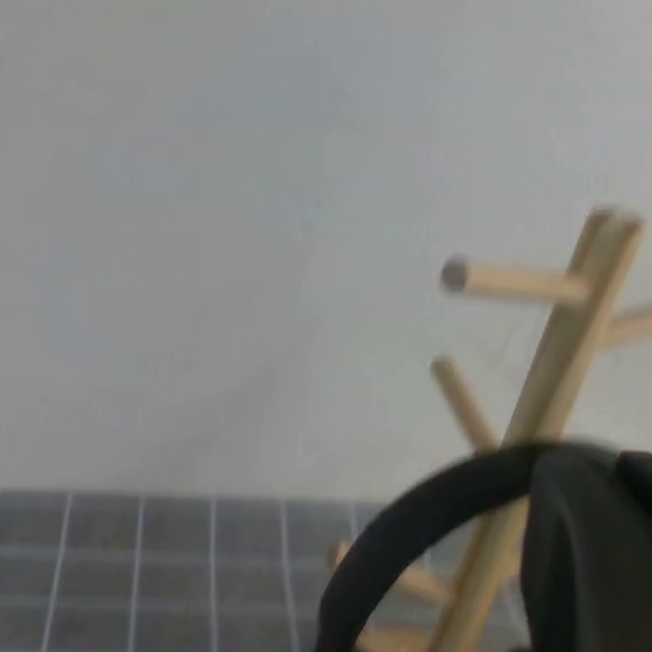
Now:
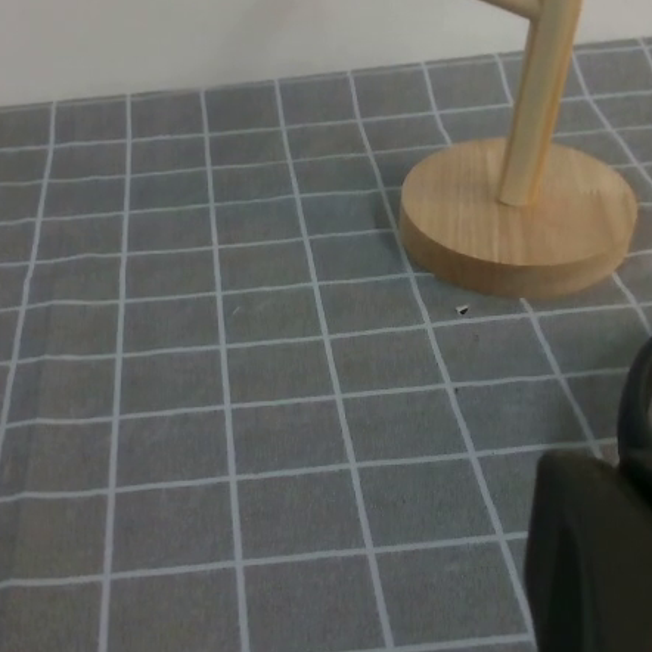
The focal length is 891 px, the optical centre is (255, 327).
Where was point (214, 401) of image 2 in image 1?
out of view
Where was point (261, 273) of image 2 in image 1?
out of view
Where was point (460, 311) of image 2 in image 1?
out of view
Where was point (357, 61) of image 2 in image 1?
[292, 485]
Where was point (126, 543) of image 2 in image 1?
out of view
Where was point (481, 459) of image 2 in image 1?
out of view
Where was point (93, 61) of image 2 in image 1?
[38, 458]
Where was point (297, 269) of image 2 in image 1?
out of view
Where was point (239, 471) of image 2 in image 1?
out of view
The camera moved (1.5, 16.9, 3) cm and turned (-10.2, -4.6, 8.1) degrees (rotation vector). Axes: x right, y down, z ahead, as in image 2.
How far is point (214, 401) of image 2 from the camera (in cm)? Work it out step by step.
In image 1: out of view, so can't triangulate
Depth: about 39.1 cm
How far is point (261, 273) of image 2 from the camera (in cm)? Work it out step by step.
In image 1: out of view, so can't triangulate
Depth: about 45.8 cm
